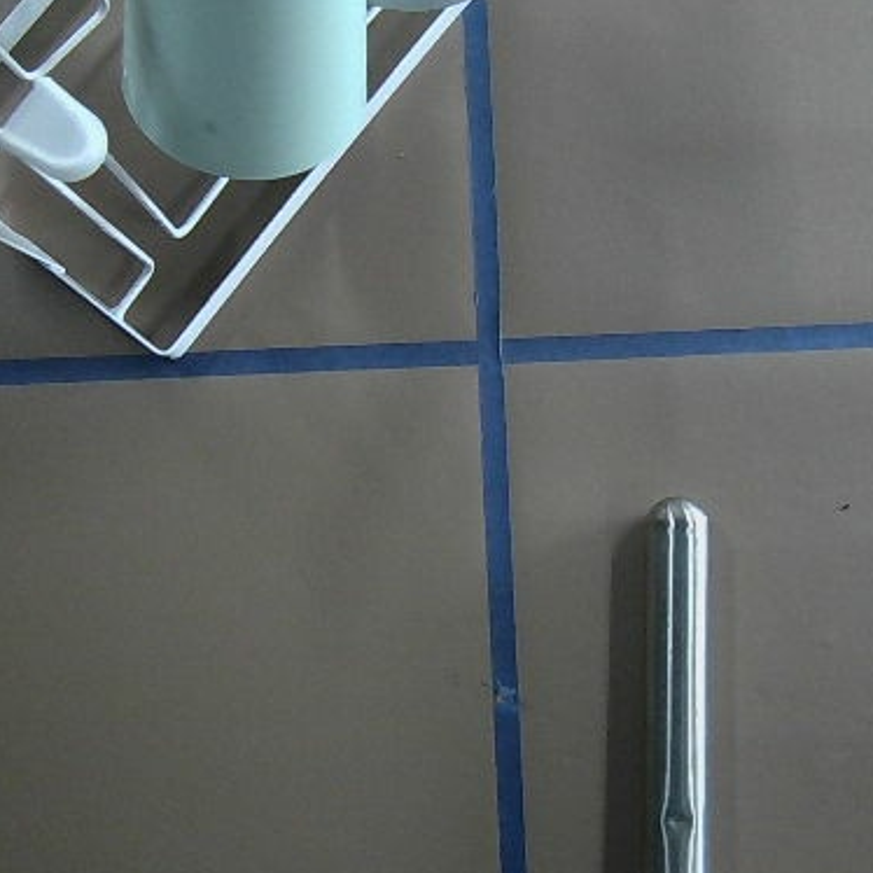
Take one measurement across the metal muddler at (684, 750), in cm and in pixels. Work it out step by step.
Real span ≈ 2.1 cm
Opposite edges: (647, 750), (706, 750)
Apparent span = 706 − 647 = 59 px
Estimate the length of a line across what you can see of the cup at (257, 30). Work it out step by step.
Real span ≈ 6.8 cm
Opposite edges: (124, 30), (365, 30)
Apparent span = 365 − 124 = 241 px
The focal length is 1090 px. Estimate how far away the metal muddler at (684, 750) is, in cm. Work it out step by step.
Distance = focal length × real span ÷ apparent span = 1090 × 2.1 ÷ 59 = 38.8 cm
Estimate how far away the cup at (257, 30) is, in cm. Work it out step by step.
Distance = focal length × real span ÷ apparent span = 1090 × 6.8 ÷ 241 = 30.8 cm
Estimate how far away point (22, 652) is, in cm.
41.5
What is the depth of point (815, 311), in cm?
42.6
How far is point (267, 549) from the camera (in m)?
0.42
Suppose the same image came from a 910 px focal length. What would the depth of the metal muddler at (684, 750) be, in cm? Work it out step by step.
Distance = focal length × real span ÷ apparent span = 910 × 2.1 ÷ 59 = 32.4 cm
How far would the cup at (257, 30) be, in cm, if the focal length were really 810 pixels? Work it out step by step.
Distance = focal length × real span ÷ apparent span = 810 × 6.8 ÷ 241 = 22.9 cm
